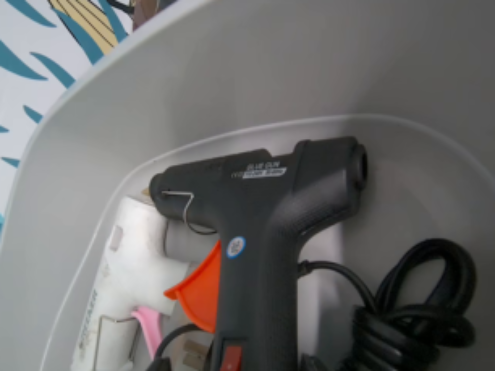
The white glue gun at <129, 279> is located 120 millimetres from the end effector's fingertips.
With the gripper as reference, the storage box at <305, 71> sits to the right.
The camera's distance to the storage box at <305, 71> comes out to 116 millimetres.
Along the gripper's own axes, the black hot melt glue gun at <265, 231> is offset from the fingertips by 13 millimetres right, 34 millimetres up and 35 millimetres forward.
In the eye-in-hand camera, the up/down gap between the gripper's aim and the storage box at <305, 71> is 91 millimetres up.
